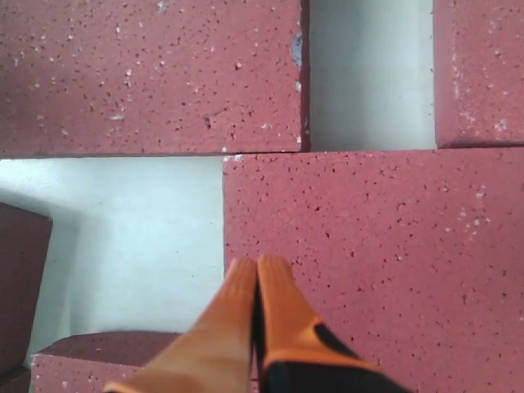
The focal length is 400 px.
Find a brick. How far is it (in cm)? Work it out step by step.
Location: (403, 243)
Edge pixels: (374, 152), (374, 361)
Size in pixels = 361 - 152 = 209 px
Real size: about 10.2 cm
Depth = focal length * real size / size in pixels = 400 * 10.2 / 209 = 19.5 cm
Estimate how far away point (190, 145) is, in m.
0.220
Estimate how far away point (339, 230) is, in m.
0.201
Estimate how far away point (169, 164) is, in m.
0.279
